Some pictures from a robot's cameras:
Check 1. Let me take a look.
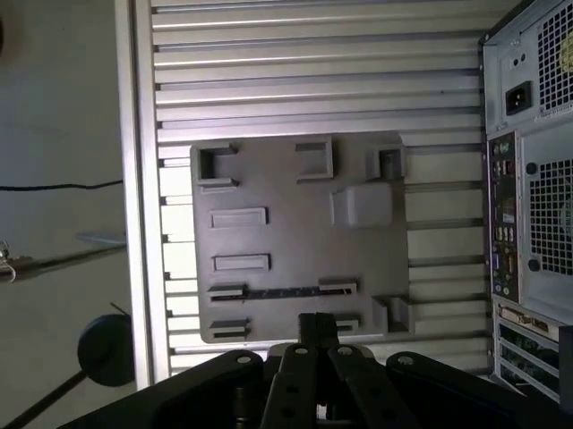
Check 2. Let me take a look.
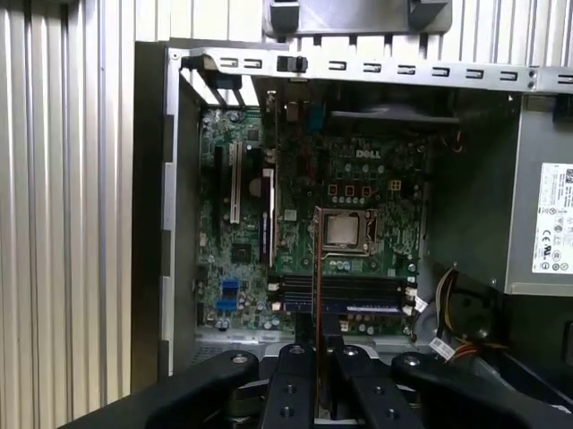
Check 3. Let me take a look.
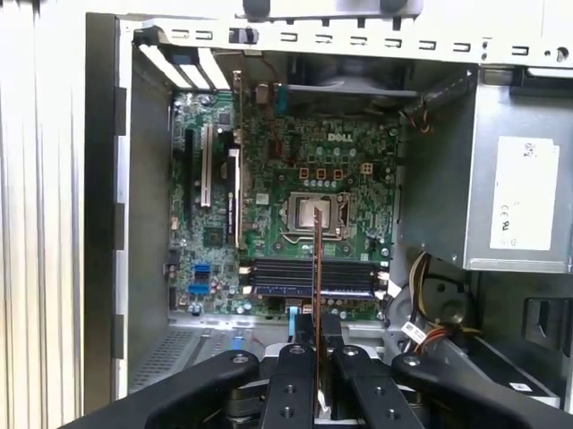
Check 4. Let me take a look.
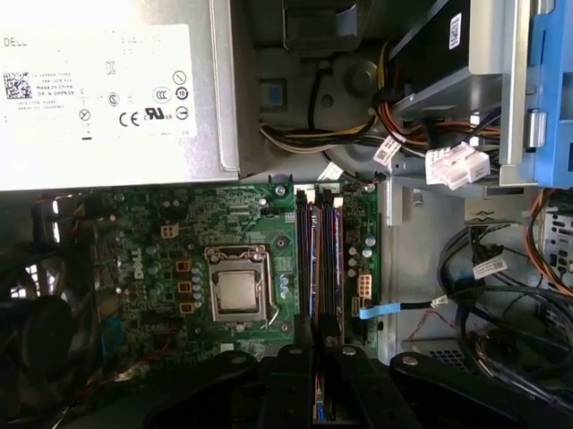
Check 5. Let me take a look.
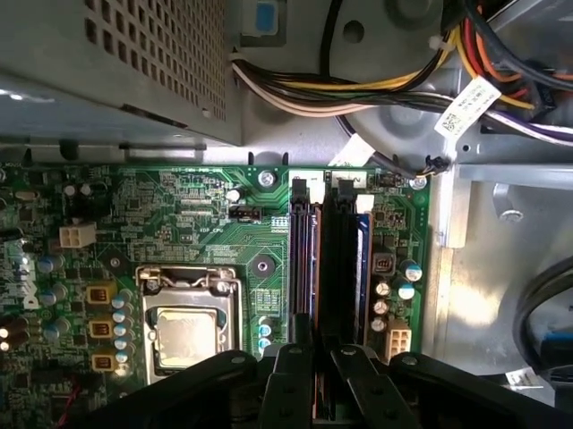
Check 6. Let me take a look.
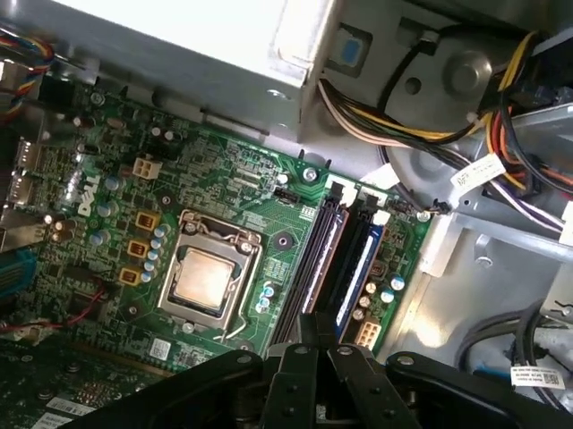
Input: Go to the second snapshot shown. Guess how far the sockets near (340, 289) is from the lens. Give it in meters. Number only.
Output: 0.388
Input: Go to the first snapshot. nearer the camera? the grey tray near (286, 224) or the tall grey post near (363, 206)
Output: tall grey post
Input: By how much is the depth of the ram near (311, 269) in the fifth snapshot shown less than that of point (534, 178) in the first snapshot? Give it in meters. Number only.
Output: 0.130
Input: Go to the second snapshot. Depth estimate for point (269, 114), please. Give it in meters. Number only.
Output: 0.371
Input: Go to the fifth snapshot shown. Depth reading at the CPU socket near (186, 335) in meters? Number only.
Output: 0.178
